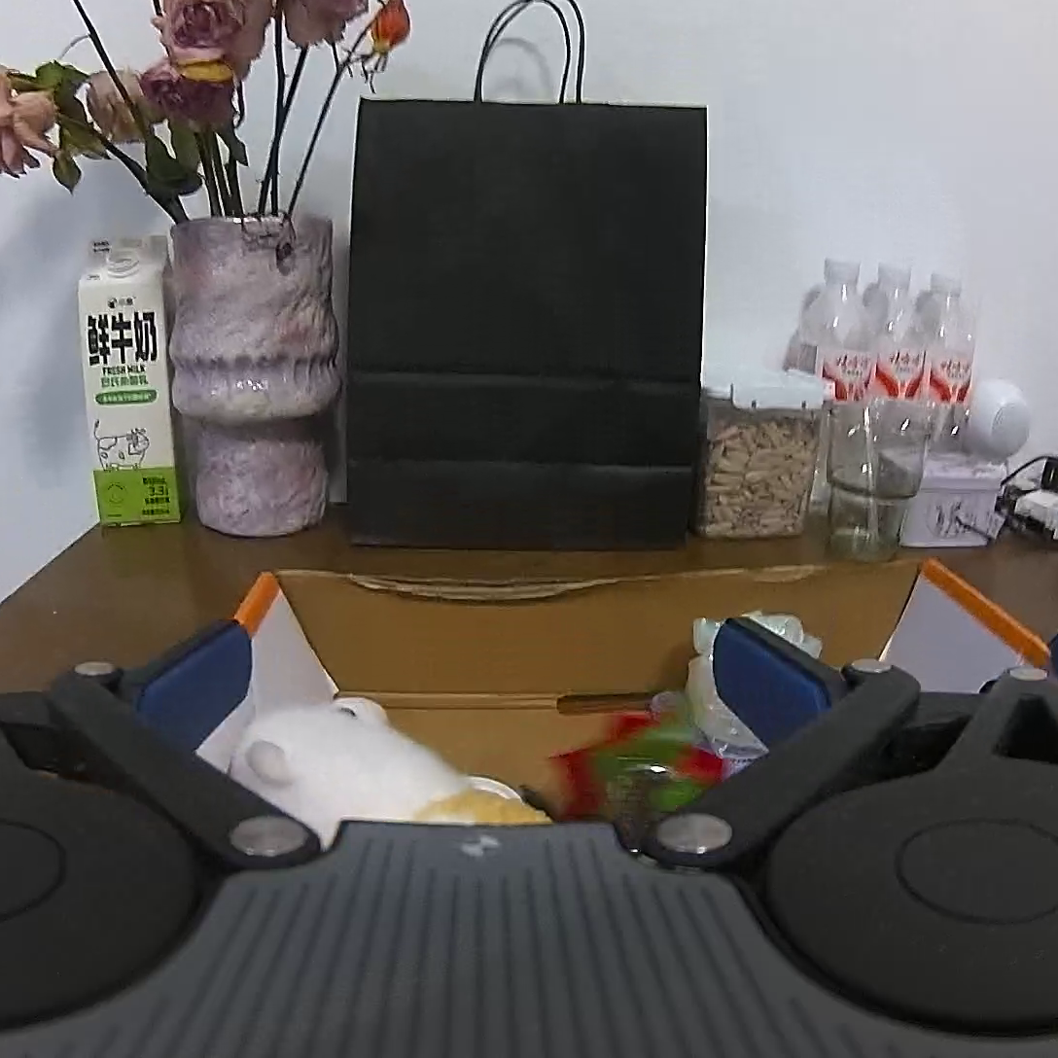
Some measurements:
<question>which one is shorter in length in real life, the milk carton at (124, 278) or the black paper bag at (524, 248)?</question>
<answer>the milk carton</answer>
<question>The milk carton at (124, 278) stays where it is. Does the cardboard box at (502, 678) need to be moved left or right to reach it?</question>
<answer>left</answer>
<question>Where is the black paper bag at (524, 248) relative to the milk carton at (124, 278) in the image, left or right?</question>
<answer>right</answer>
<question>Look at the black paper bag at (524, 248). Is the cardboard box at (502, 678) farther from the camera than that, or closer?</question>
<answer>closer</answer>
